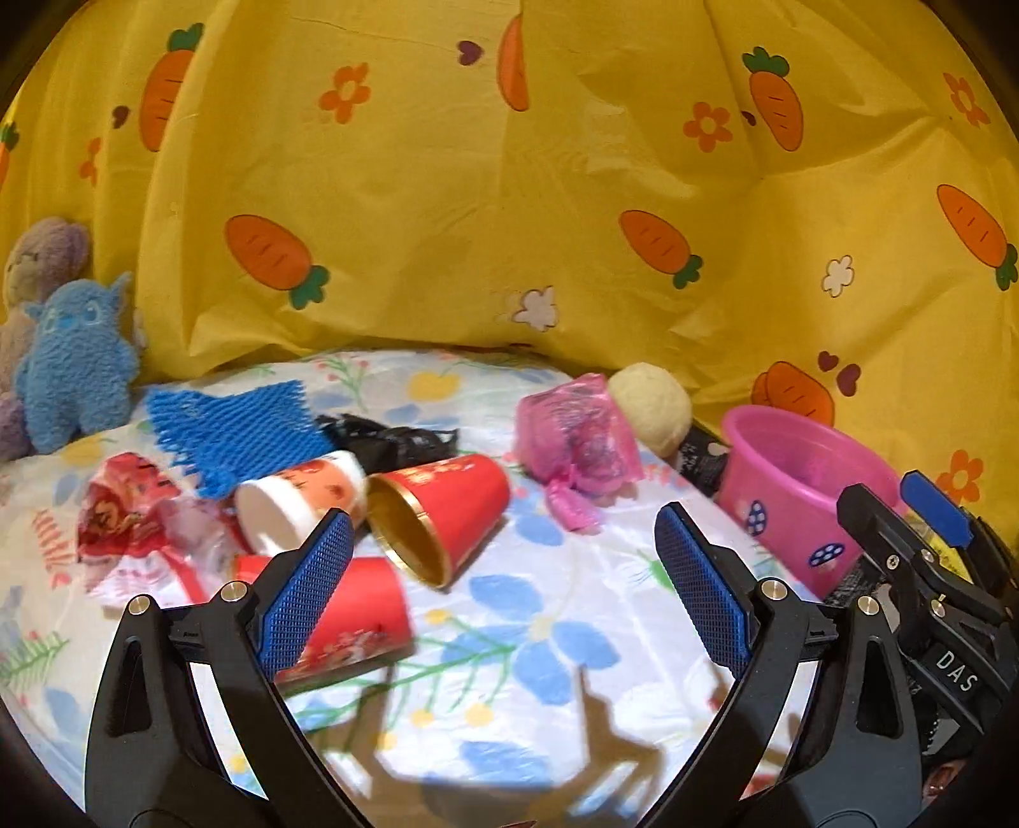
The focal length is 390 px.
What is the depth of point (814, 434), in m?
0.38
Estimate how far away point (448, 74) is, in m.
0.29
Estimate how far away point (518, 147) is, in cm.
34.7
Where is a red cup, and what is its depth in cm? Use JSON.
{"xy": [430, 516], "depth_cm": 21.0}
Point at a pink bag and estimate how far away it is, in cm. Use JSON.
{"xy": [574, 438], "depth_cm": 30.4}
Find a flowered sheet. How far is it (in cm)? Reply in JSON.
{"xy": [557, 685], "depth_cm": 17.2}
